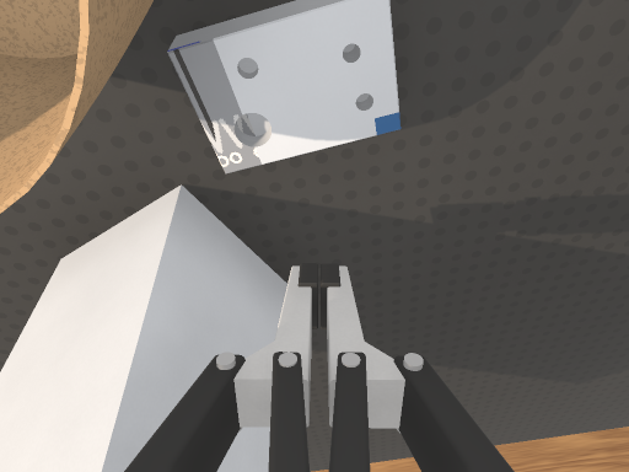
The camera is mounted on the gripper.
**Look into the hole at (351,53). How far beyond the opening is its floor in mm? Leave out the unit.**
10

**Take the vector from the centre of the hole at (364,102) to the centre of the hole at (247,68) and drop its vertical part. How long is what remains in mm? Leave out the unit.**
42

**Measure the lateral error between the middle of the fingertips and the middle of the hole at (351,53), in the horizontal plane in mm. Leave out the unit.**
71

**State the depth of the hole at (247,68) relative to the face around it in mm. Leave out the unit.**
5

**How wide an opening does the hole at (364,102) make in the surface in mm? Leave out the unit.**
6

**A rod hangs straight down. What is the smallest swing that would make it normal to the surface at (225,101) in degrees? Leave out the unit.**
0

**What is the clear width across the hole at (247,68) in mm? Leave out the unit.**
7

